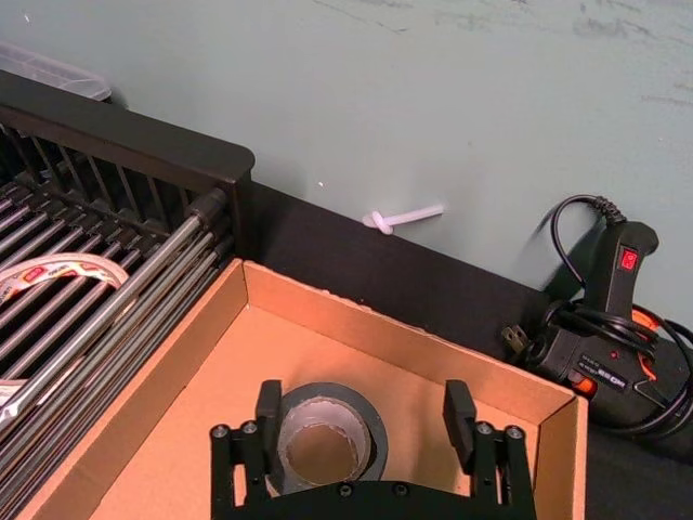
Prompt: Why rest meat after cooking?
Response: Resting lets the juices settle so less is lost when the meat is cut.

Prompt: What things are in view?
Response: A cardboard box, a roll of grey tape, black gripper fingers, a rack with metal rods, a white and red curved item, a black corded tool, a small pale purple object and part of a clear plastic container.

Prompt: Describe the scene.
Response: An open cardboard box holds a roll of grey tape, with black gripper fingers reaching in from the bottom edge. To the left is a black rack with metal rods and a white and red curved item on it, and to the right is a black glue-gun-like tool with a coiled cord. A small pale purple stick-like object lies near a black strip, with a grey-green surface behind.

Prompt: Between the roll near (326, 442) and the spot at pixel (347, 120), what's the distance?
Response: 20.5 cm

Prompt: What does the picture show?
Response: A black gripper is over an open cardboard box with a roll of grey tape inside, between a rack of metal rods and a corded black tool.

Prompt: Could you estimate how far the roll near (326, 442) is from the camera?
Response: 22.3 cm

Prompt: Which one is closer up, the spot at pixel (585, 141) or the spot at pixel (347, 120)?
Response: the spot at pixel (585, 141)

